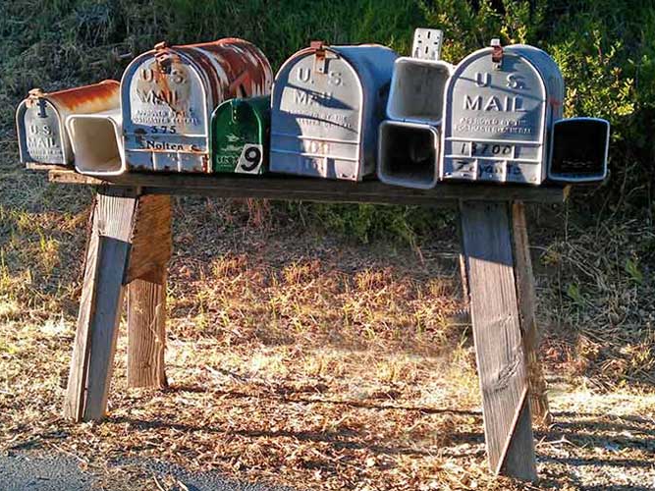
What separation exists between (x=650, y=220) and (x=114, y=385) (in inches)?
153

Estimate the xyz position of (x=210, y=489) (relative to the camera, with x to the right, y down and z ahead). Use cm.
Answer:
(-40, 83, 614)

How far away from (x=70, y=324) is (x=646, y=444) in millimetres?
3800

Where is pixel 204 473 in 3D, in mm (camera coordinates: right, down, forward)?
(-434, 806, 6355)

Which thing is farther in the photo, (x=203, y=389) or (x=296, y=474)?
(x=203, y=389)

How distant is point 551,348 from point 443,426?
6.89ft

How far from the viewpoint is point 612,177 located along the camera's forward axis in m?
10.6

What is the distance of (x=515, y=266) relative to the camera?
591cm

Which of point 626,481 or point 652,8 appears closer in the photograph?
point 626,481

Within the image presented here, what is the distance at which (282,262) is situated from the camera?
10.9 m

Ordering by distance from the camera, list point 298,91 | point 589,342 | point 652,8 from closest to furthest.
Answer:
point 298,91 < point 589,342 < point 652,8

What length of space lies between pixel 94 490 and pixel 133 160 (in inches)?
44.7

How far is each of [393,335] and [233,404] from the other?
6.72ft

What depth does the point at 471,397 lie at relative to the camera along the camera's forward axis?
7884mm

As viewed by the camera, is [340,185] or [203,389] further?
[203,389]

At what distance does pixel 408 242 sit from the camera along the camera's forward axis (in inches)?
432

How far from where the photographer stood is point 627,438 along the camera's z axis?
702cm

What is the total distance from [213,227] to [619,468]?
547 centimetres

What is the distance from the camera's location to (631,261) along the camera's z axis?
10.2m

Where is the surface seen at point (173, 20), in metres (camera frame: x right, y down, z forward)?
(-1.12, -1.64, 13.07)

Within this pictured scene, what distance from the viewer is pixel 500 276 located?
19.4ft

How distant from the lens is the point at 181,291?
34.3 ft

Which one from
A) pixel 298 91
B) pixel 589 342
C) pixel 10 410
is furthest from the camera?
pixel 589 342
